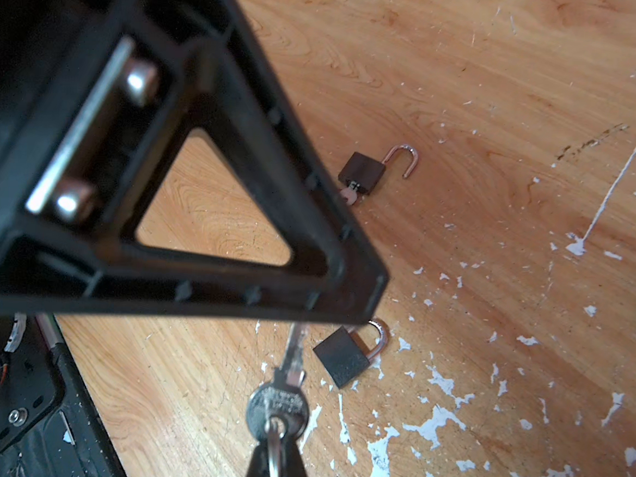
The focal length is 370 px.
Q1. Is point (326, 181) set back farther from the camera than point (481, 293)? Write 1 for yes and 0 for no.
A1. 0

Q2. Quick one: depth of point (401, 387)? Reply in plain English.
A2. About 25.8 cm.

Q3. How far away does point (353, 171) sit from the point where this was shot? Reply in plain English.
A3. Somewhere near 33.4 cm.

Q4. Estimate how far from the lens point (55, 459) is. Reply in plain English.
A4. Maybe 26.7 cm.

